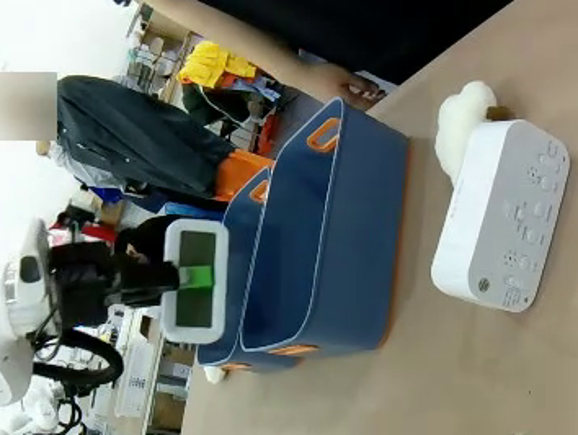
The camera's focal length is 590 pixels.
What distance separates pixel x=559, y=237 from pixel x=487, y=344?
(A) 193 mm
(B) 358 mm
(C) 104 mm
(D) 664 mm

(C) 104 mm

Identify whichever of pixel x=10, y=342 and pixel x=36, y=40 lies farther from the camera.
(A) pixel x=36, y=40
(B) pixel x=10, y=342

(A) pixel x=36, y=40

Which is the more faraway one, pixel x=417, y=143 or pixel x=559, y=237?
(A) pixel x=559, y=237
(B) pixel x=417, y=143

(B) pixel x=417, y=143

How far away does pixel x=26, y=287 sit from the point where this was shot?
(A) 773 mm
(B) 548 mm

(B) 548 mm

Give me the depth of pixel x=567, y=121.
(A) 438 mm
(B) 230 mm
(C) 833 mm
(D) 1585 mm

(A) 438 mm

